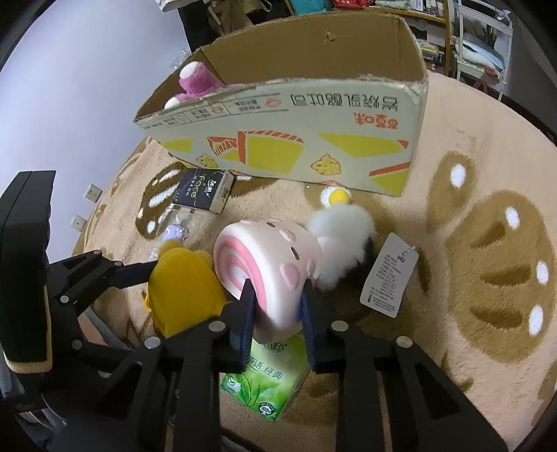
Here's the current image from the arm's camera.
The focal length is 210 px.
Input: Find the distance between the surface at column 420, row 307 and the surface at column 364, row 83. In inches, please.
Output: roughly 5.8 inches
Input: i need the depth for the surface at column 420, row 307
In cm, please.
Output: 12.3 centimetres or so.
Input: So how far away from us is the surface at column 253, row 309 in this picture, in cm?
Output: Estimated at 10.1 centimetres.
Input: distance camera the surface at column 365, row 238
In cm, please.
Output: That's 12.3 centimetres.
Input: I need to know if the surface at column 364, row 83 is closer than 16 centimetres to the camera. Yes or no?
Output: yes
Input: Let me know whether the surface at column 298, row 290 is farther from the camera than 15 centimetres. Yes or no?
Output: no
